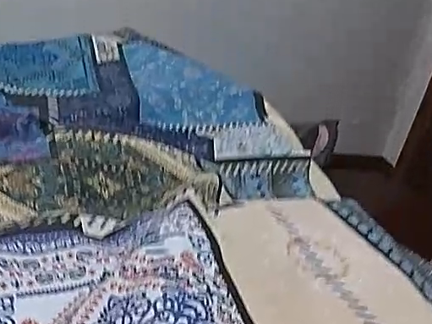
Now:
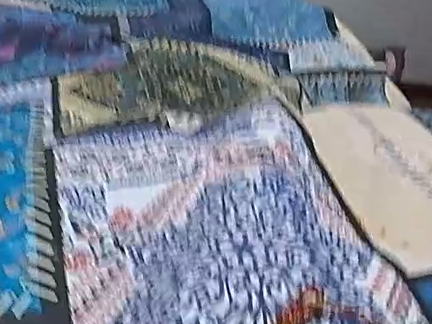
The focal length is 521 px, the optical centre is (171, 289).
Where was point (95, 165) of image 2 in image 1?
[5, 272]
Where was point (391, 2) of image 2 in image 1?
[327, 75]
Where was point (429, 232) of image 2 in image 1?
out of view
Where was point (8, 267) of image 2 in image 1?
out of view
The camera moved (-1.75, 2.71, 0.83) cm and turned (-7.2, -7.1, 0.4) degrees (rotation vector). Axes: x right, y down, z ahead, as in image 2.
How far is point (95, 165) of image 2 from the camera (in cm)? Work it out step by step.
In image 1: (5, 272)
Lens distortion: too large to triangulate
Estimated depth ≈ 31.7 cm
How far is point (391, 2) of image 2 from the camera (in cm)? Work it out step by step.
In image 1: (327, 75)
Lens distortion: too large to triangulate
Estimated depth ≈ 160.6 cm
